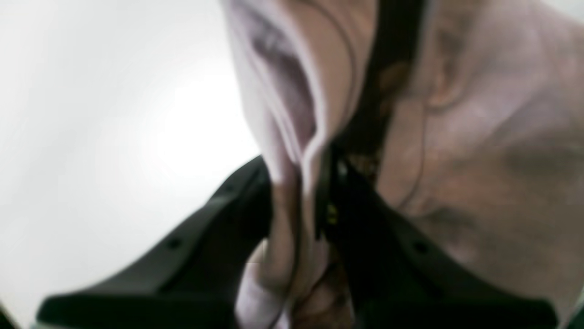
camera proximity point (22, 300) vs point (75, 39): point (75, 39)
point (290, 192) z-depth: 0.102 m
point (466, 35) vs point (203, 135) nearer: point (466, 35)
sensor-to-point (288, 195) distance: 0.102 m
point (56, 187) camera depth: 0.245 m
